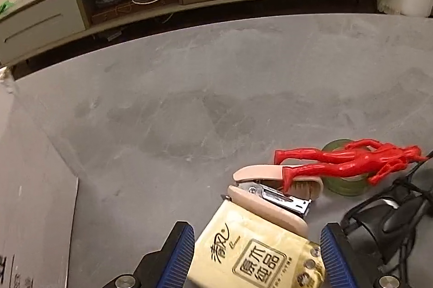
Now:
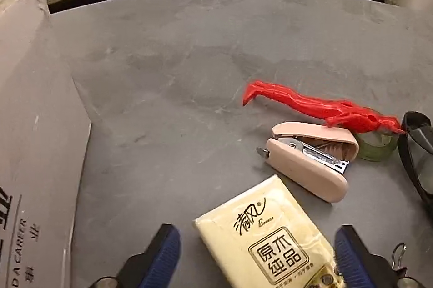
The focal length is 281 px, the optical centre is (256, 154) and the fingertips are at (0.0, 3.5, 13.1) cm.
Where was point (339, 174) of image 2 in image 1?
[297, 215]
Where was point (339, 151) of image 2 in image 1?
[305, 189]
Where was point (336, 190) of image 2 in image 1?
[295, 230]
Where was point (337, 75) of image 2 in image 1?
[307, 105]
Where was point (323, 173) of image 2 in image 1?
[279, 216]
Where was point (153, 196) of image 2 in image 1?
[132, 244]
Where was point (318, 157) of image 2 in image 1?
[278, 200]
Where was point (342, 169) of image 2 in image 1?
[303, 209]
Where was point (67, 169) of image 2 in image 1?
[56, 226]
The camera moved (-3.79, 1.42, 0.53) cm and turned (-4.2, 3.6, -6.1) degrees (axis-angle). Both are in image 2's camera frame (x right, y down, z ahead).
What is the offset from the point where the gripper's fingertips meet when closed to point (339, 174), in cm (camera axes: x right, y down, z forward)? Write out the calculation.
Match in image 1: (297, 215)
Lens distortion: small
With the camera's turn undone = (297, 215) rotated by (4.2, -3.6, 6.1) degrees = (273, 196)
Parallax in x = 273 - 339 = -66 px
Pixels from centre = 273 - 256 = 17 px
Depth = (focal length * move right - pixels from centre * move ahead) / parallax = (281 * (-3.79) - 17 * 0.53) / (-66) = (-1064.99 - 9.01) / (-66) = -1074 / (-66) = 16.3 cm
Right of the camera = (x - centre x) * depth / focal length = (339 - 256) * 16.3 / 281 = 4.8 cm
Down from the camera = (y - centre y) * depth / focal length = (174 - 154) * 16.3 / 281 = 1.2 cm
Offset = (right, down, depth) - fingertips = (4.8, 1.2, 16.3) - (0.0, 3.5, 13.1) = (4.8, -2.3, 3.2) cm
Between the fingers? no
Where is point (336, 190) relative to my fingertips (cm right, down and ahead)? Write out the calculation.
Match in image 1: (295, 230)
Lens distortion: small
With the camera's turn undone = (295, 230) rotated by (4.2, -3.6, 6.1) degrees = (270, 211)
Parallax in x = 270 - 336 = -66 px
Pixels from centre = 270 - 256 = 14 px
Depth = (focal length * move right - pixels from centre * move ahead) / parallax = (281 * (-3.79) - 14 * 0.53) / (-66) = (-1064.99 - 7.42) / (-66) = -1072.41 / (-66) = 16.2 cm
Right of the camera ~ 4.8 cm
Down from the camera ~ 2.1 cm
Offset = (right, down, depth) - fingertips = (4.8, 2.1, 16.2) - (0.0, 3.5, 13.1) = (4.8, -1.4, 3.1) cm
Between the fingers? no
